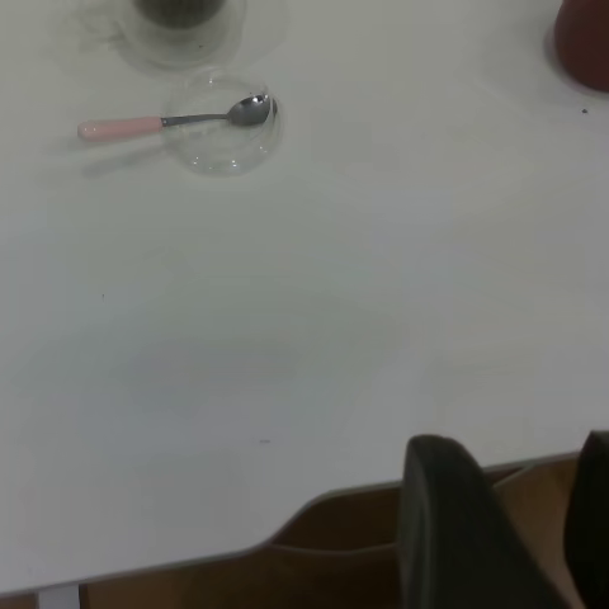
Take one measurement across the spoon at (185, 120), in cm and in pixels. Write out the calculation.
True span ≈ 14.2 cm
Opposite edges: (80, 137), (270, 108)
Span in pixels = √((270 − 80)² + (137 − 108)²) = 192 px
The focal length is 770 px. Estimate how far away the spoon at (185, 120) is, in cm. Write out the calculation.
Depth = focal length × true span / span in pixels = 770 × 14.2 / 192 = 56.9 cm
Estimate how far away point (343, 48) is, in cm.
60.5
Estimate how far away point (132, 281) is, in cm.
52.8
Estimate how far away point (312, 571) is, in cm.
120.4
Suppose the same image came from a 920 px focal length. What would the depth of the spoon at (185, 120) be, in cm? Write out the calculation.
Depth = focal length × true span / span in pixels = 920 × 14.2 / 192 = 68.0 cm
